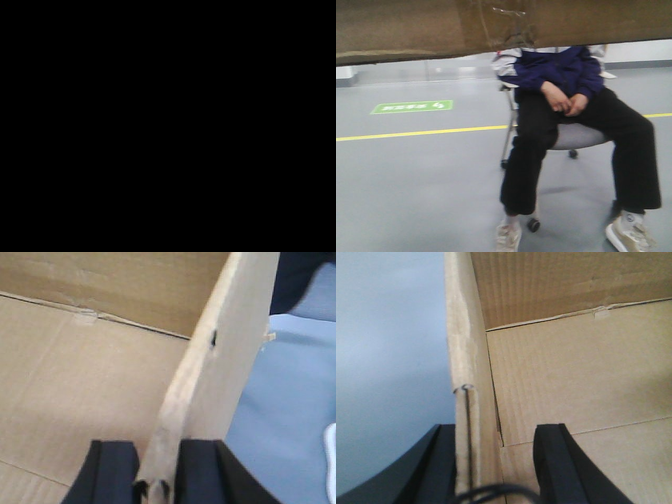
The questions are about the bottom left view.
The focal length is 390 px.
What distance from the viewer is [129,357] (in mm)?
348

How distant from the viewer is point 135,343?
35.1cm

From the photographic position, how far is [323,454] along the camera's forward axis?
0.999 meters

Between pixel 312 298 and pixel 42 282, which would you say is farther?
pixel 312 298

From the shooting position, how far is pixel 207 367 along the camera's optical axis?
0.132 meters

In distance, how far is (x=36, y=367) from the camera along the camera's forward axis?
1.118ft

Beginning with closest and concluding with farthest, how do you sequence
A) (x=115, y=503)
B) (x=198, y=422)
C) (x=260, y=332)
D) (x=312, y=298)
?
1. (x=115, y=503)
2. (x=198, y=422)
3. (x=260, y=332)
4. (x=312, y=298)

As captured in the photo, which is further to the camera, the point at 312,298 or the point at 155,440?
the point at 312,298

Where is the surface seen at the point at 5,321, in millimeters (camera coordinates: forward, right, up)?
(362, -152, 53)

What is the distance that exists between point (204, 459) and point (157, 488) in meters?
0.014

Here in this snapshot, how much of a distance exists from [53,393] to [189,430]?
0.763 feet

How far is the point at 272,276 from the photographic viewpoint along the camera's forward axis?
0.241 m

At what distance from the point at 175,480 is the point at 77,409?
0.763 ft

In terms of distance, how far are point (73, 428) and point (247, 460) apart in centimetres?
76.0

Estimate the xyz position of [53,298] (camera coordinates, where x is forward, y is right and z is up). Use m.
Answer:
(0.352, -0.104, 0.072)

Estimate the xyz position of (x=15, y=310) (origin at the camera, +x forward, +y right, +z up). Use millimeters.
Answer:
(365, -143, 63)

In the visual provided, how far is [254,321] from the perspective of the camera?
0.220 m

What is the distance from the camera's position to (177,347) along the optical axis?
0.355 m

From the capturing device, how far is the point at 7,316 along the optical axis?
14.33 inches

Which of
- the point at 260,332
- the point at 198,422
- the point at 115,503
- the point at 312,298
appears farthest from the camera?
the point at 312,298

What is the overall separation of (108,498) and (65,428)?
0.236 metres

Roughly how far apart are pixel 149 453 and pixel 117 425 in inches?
8.22

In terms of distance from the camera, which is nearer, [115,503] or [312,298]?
[115,503]
